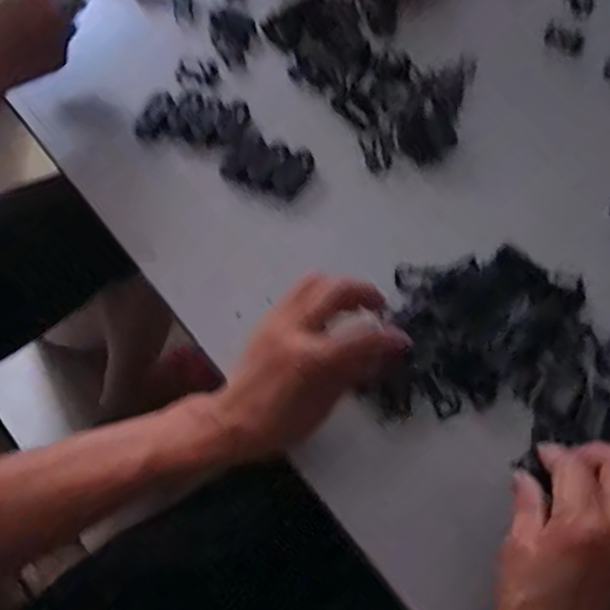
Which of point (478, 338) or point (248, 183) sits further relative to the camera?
point (248, 183)

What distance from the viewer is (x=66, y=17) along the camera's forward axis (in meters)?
0.516

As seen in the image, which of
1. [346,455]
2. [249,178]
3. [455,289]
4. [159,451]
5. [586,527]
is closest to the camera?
[586,527]

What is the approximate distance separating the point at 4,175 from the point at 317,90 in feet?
1.669

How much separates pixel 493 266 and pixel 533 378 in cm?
9.5

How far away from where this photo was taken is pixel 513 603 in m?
0.319

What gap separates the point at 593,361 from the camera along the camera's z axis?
1.480 ft

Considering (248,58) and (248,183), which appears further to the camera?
(248,58)

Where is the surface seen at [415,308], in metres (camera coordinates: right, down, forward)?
(0.085, 0.003, 0.459)

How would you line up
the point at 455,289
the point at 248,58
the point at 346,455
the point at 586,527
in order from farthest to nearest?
the point at 248,58
the point at 455,289
the point at 346,455
the point at 586,527

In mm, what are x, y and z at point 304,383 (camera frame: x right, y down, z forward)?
(0, 48, 367)

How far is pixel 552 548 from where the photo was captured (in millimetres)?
311

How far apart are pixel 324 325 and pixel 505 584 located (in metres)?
0.174

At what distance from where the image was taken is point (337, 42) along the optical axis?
60.4 centimetres

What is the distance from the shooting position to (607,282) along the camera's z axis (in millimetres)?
482

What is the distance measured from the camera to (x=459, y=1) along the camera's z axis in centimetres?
64.7

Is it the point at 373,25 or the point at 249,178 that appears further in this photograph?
the point at 373,25

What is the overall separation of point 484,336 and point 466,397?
0.050 m

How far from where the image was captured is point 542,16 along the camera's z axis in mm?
646

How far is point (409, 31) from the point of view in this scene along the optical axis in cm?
61.8

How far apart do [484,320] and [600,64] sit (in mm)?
342

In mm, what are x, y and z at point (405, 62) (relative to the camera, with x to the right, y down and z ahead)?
(100, -239, 592)
